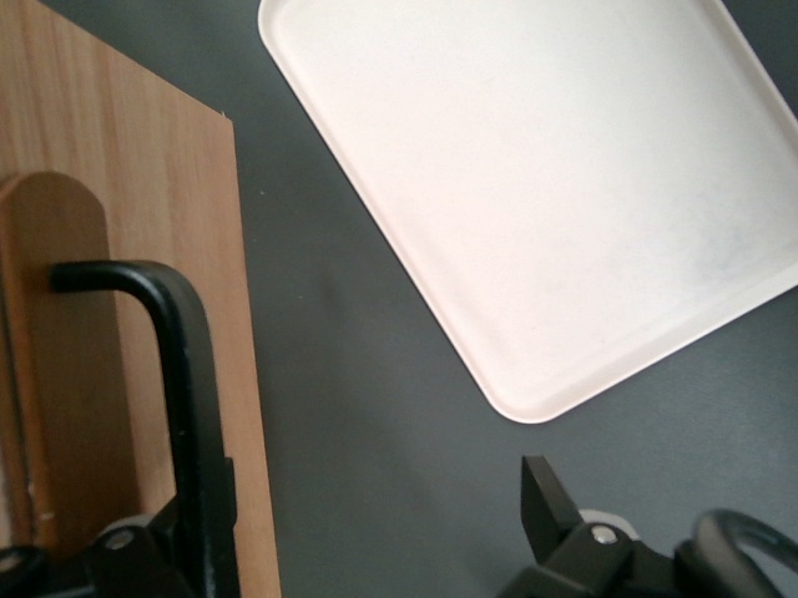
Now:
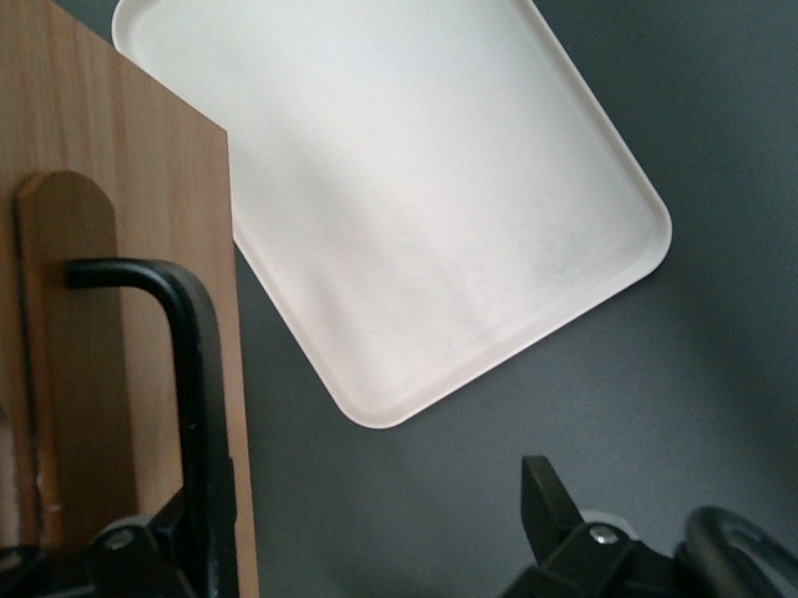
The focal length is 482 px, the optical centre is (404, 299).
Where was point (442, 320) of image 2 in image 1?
[595, 316]
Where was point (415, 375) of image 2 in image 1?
[566, 370]
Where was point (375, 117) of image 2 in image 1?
[532, 108]
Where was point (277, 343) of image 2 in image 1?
[422, 337]
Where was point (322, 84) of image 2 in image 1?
[476, 74]
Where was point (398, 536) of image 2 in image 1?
hidden
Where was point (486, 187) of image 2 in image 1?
[647, 180]
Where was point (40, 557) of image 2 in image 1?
on the gripper
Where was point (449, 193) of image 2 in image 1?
[607, 187]
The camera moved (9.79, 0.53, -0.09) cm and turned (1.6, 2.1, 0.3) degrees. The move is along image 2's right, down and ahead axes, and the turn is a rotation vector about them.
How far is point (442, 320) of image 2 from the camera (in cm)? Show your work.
Same point in image 1: (595, 316)
Lens distortion: small
With the camera's turn undone = (595, 316) rotated by (-1.6, -2.1, -0.3) degrees = (575, 328)
Parallax in x = 575 − 442 = 133 px
Pixels from centre = 575 − 404 = 171 px
Depth = (focal length × move right − pixels from centre × move ahead) / parallax = (482 × 9.79 − 171 × (-0.09)) / 133 = (4718.78 − (-15.39)) / 133 = 4734.17 / 133 = 35.6 cm
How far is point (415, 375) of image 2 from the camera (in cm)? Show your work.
Same point in image 1: (566, 370)
Lens distortion: small
With the camera's turn undone = (566, 370) rotated by (-1.6, -2.1, -0.3) degrees = (548, 382)
Parallax in x = 548 − 415 = 133 px
Pixels from centre = 548 − 404 = 144 px
Depth = (focal length × move right − pixels from centre × move ahead) / parallax = (482 × 9.79 − 144 × (-0.09)) / 133 = (4718.78 − (-12.96)) / 133 = 4731.74 / 133 = 35.6 cm
